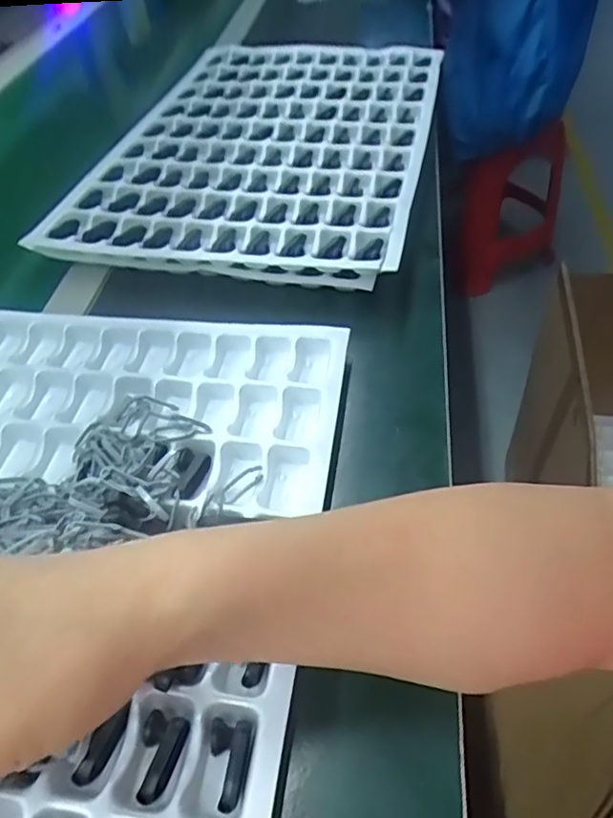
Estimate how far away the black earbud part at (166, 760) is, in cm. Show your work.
Edge pixels: (182, 717), (145, 805)
Physical size ≈ 4.3 cm
Size in the image = sqrt((182 - 145)^2 + (805 - 717)^2) = 95 px
Focal length ≈ 600 px
Distance = focal length * physical size / size in the image = 600 * 4.3 / 95 = 27.2 cm
